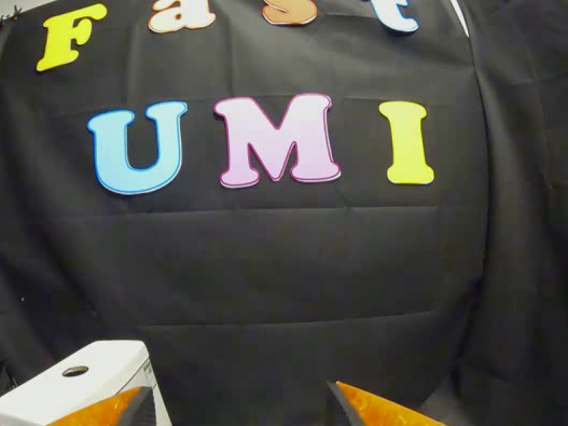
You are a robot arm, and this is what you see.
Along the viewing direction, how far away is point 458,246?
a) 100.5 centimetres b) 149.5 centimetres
a
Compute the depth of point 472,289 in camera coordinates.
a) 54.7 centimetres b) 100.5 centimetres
b
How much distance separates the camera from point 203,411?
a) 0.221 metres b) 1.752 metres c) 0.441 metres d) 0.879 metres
d
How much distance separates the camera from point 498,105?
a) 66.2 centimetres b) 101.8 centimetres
b
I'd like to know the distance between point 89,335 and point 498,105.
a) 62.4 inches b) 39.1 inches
a
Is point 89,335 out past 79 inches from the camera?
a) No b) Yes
a
